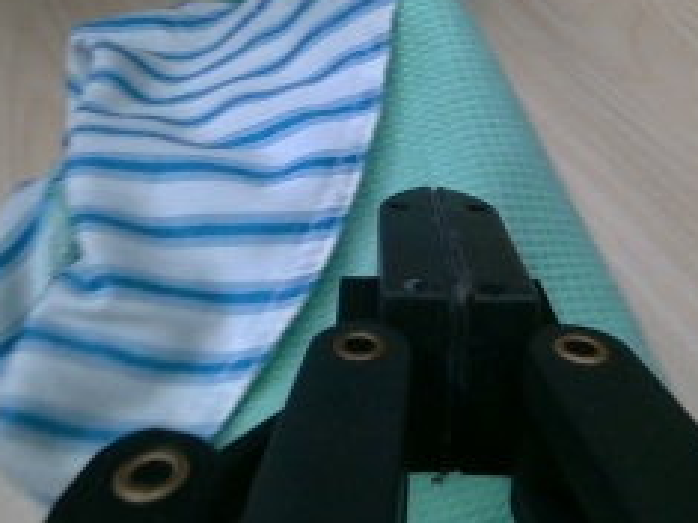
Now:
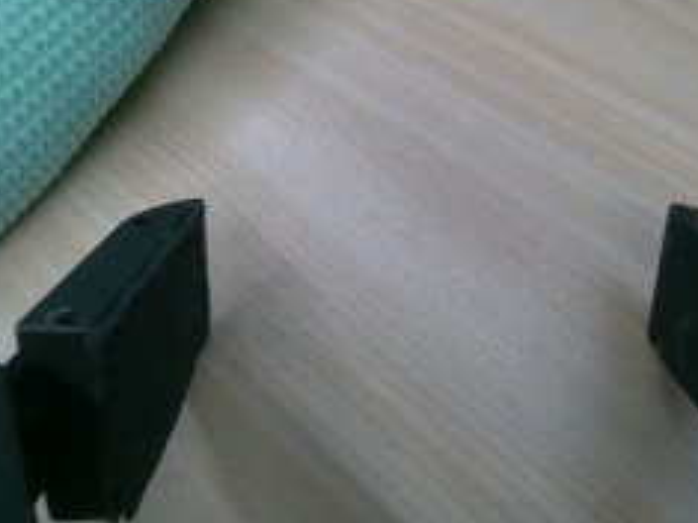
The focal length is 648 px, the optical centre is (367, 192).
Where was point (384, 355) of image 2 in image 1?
out of view
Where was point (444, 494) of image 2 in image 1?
out of view
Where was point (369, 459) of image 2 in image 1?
out of view
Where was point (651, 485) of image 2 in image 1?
out of view
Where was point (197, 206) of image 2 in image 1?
on the gripper
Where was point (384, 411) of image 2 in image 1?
out of view
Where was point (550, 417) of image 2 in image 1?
out of view
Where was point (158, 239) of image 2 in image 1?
on the gripper
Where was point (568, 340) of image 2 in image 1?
out of view
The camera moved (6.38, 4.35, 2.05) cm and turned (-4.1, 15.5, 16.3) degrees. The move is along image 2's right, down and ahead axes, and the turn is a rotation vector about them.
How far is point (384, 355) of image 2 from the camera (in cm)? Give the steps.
Same point in image 1: out of view, so can't triangulate
Estimated depth: about 10.4 cm
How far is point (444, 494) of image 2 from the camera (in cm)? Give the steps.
Same point in image 1: out of view, so can't triangulate
Estimated depth: about 9.3 cm
